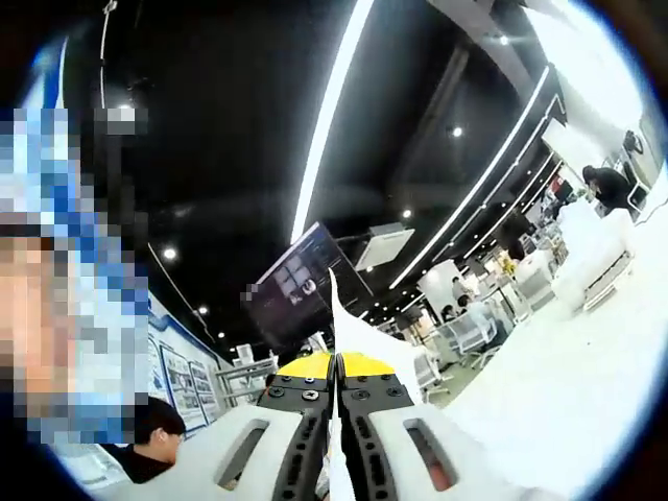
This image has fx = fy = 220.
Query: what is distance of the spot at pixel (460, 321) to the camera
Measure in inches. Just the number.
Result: 101.9
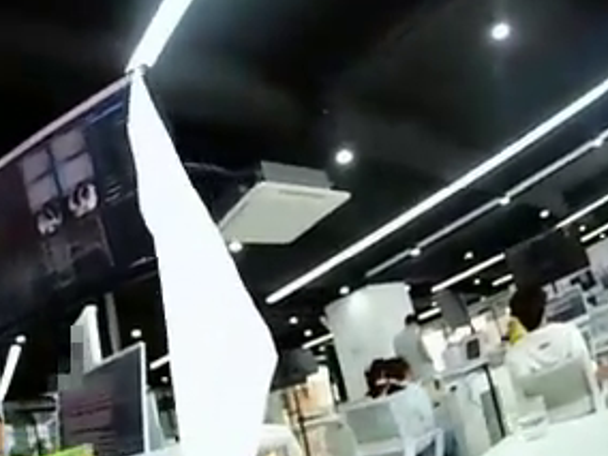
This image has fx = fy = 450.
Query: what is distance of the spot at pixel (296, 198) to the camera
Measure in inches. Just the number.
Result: 132.1
